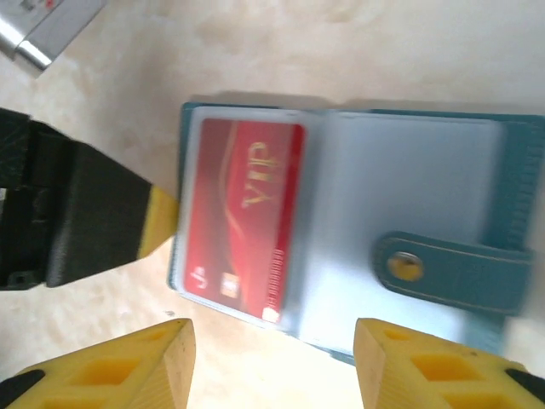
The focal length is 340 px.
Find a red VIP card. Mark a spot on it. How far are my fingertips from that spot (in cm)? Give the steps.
Where the fingertips would meet: pixel (274, 334), depth ≈ 9.3 cm
Red VIP card: pixel (249, 164), depth ≈ 14.8 cm
Forward = object depth − fingertip depth = 14.8 − 9.3 = 5.5 cm
Right of the fingertips ≈ -1.1 cm
Down from the fingertips ≈ -5.5 cm
Total distance = √(forward² + right² + down²) = √(5.5² + (-1.1)² + (-5.5)²) = 7.9 cm
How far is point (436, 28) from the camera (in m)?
0.125
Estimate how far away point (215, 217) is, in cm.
15.8
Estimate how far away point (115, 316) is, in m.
0.223
